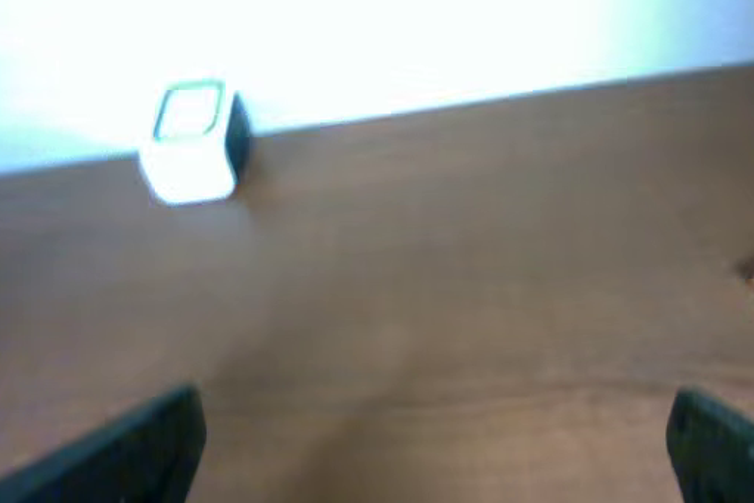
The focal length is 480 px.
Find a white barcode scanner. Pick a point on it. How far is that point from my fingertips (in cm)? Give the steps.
Where the fingertips would meet: pixel (432, 411), depth ~ 9.5 cm
White barcode scanner: pixel (194, 155), depth ~ 49.2 cm
Forward = object depth - fingertip depth = 49.2 - 9.5 = 39.7 cm
Right of the fingertips ~ -24.8 cm
Down from the fingertips ~ -11.8 cm
Total distance = sqrt(forward**2 + right**2 + down**2) = sqrt(39.7**2 + (-24.8)**2 + (-11.8)**2) = 48.3 cm
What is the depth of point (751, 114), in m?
0.51
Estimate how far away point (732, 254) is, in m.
0.37
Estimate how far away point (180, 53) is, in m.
0.56
